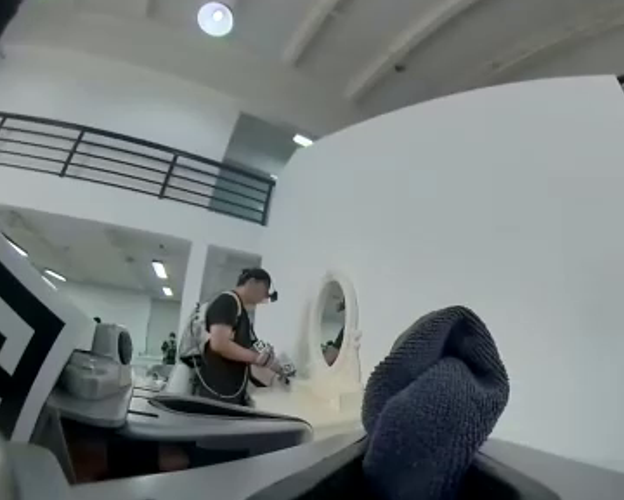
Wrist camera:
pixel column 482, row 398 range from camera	6.3 cm
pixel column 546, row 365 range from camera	48.2 cm
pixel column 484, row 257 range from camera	78.7 cm
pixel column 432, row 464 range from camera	5.7 cm
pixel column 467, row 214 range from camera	91.1 cm
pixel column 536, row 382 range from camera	49.4 cm
